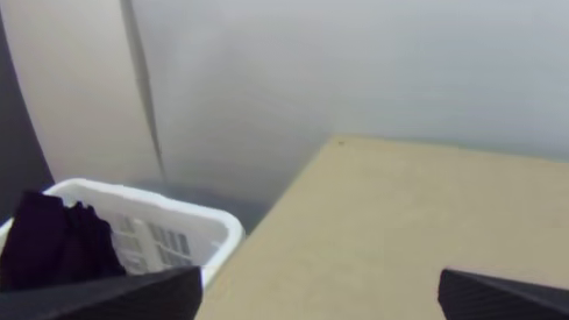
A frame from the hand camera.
Input: Judging by depth only, is the point at (x=325, y=267) nearer to the viewer than the point at (x=121, y=299)? Write 1 for yes and 0 for no.
Output: 0
Input: What distance is the point at (x=385, y=120) from the camera at?
Output: approximately 57.8 centimetres
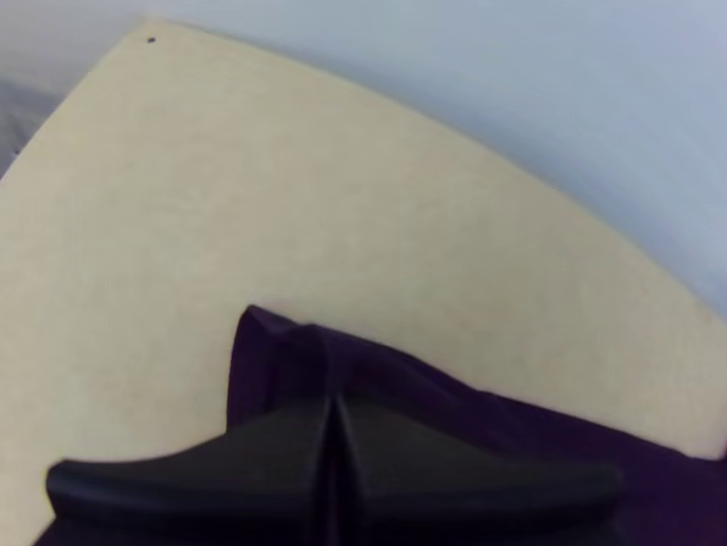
Input: Judging by depth only, is the point at (x=37, y=270) nearer to the viewer than the point at (x=571, y=425)? Write 1 for yes and 0 for no.
Output: 1
Input: What distance is the point at (x=106, y=381) from the camera at?
Output: approximately 17.7 centimetres
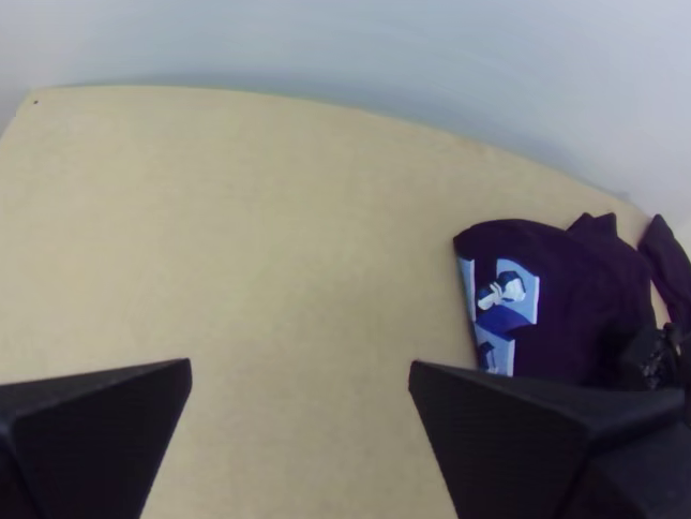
Input: Judging by depth only, is the point at (x=33, y=234) nearer to the viewer than the point at (x=534, y=43)? Write 1 for yes and 0 for no.
Output: 1
Input: What distance is the point at (x=226, y=332) from the camera at?
Output: approximately 27.0 centimetres
